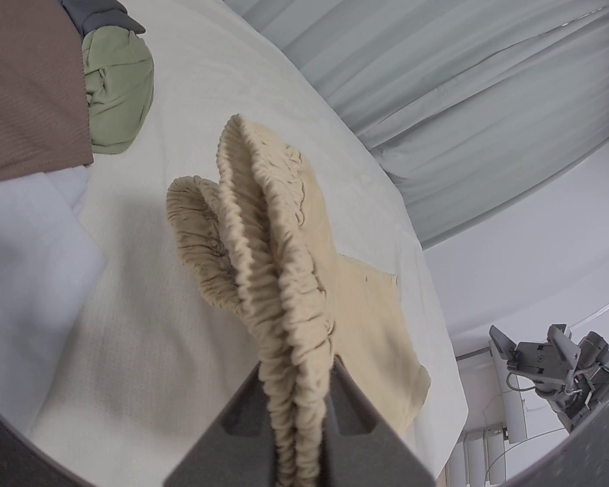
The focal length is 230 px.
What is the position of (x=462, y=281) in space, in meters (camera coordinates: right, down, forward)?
(1.475, 0.362, 1.849)

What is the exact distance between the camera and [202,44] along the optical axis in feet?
1.000

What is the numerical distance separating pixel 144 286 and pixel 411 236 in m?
1.174

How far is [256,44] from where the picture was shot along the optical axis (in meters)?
0.573

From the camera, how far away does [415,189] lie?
152.5 cm

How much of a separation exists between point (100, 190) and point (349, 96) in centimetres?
123.5

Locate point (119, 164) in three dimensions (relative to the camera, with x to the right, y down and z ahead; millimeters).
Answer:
(-148, -62, 141)

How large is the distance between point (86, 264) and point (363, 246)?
17.18 inches

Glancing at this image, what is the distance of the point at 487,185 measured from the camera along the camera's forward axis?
1.445 m

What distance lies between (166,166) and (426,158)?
151.9 centimetres

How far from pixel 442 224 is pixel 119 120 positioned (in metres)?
2.158

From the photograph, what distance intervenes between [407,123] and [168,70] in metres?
1.252

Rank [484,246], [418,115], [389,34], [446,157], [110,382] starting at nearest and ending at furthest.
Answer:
[110,382]
[389,34]
[418,115]
[446,157]
[484,246]

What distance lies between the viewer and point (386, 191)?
105.8 cm

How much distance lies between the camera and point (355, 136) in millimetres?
1206

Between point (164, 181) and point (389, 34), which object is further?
point (389, 34)

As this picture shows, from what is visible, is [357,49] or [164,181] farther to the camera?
[357,49]

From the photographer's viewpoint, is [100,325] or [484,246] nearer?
[100,325]

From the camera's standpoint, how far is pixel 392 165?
4.417ft

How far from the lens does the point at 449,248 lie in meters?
1.961

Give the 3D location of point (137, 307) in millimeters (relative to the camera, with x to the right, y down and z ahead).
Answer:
(-107, 43, 121)

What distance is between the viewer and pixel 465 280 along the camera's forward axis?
1.839m

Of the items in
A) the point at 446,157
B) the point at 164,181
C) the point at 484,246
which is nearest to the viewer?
the point at 164,181
